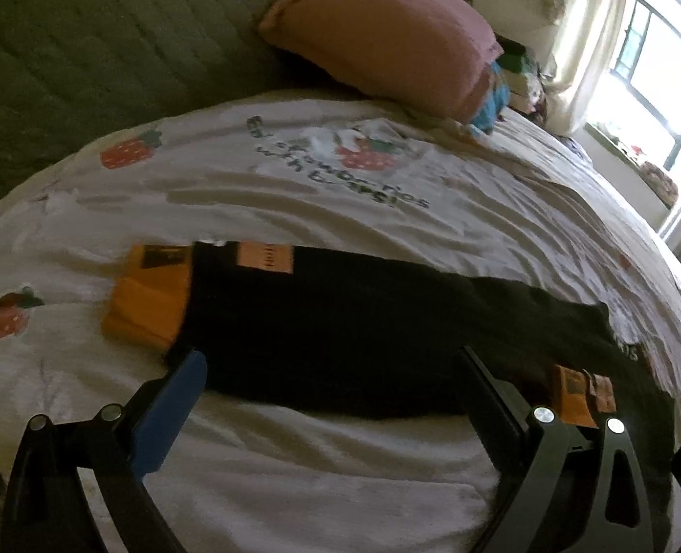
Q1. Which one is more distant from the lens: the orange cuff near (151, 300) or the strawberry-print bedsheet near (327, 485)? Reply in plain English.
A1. The orange cuff lies farther out.

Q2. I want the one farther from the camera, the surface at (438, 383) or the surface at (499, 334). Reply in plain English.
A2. The surface at (499, 334), by depth.

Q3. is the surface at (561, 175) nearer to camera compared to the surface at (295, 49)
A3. no

